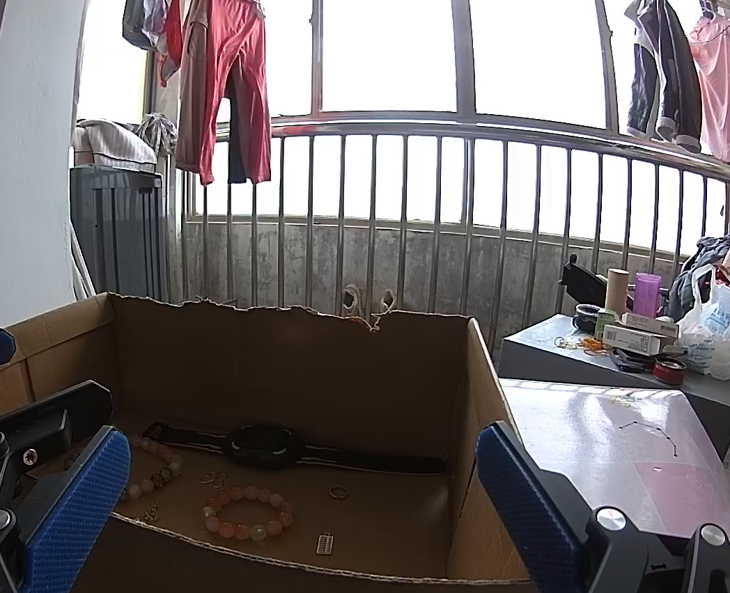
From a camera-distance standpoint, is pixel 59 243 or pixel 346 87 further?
pixel 346 87

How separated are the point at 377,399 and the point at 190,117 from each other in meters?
1.46

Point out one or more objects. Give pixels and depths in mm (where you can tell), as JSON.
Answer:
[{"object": "grey side table", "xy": [549, 357], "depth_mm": 852}, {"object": "window railing", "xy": [444, 187]}]

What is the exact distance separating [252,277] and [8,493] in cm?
215.1

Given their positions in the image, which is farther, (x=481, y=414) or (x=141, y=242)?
(x=141, y=242)

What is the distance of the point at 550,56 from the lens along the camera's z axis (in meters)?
1.77

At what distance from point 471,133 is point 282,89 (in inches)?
40.63

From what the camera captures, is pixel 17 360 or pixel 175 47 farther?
pixel 175 47

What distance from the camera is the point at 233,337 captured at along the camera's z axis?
0.34 meters

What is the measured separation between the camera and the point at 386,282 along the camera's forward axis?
2.07 meters

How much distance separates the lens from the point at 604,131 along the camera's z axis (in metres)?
1.74

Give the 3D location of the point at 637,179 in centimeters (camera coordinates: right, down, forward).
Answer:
(127.4, -54.1, 163.5)

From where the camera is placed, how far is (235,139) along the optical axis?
5.724 feet

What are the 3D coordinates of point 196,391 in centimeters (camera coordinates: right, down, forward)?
(-14.7, 8.4, 35.1)

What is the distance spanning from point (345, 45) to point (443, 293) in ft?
4.49

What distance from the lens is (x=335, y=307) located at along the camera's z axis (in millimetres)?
2142

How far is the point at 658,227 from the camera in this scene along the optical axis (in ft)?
5.39

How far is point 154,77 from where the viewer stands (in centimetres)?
197.4
